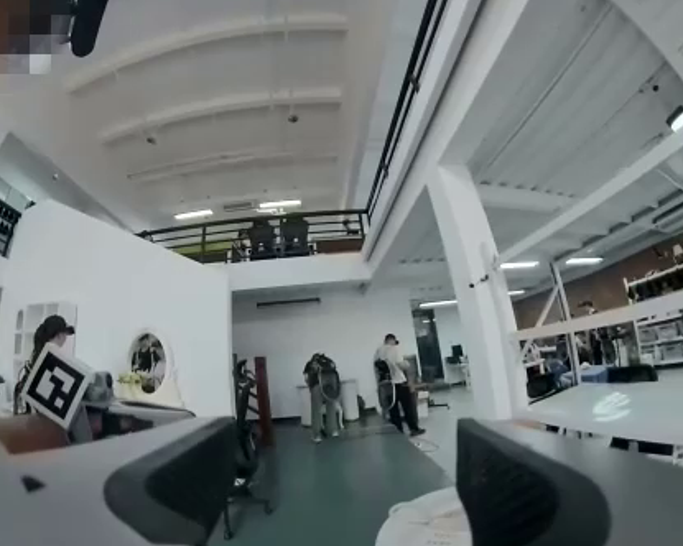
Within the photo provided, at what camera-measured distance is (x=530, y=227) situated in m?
3.061

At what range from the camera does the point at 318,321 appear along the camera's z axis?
4.715 metres

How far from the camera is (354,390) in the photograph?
4.197m

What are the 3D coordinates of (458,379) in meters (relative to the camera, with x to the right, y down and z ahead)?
(2.762, 2.445, 5.175)

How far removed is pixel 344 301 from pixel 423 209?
301.1cm

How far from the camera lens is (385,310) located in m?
5.011

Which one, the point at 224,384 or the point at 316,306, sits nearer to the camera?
the point at 224,384

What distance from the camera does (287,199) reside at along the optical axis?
729.4cm

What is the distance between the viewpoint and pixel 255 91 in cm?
442.9

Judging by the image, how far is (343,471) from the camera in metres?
2.048

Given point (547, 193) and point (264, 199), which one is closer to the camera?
point (547, 193)

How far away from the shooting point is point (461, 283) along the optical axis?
148.0 centimetres

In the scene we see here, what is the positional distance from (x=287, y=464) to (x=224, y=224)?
4022 millimetres

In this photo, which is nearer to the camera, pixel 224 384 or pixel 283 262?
pixel 224 384

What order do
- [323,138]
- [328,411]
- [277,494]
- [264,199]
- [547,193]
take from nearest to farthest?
[277,494]
[547,193]
[328,411]
[323,138]
[264,199]

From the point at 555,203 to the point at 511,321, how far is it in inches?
89.83

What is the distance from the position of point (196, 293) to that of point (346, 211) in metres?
3.011

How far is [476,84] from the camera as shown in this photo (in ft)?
3.587

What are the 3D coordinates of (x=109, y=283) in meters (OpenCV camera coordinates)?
(-2.446, 0.051, 2.051)

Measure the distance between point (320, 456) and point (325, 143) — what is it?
20.900 feet

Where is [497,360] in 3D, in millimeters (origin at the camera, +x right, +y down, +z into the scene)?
(884, 478, 1206)

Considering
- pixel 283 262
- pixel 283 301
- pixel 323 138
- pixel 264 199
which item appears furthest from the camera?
pixel 264 199

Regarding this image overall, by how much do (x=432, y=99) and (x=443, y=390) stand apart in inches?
225.29
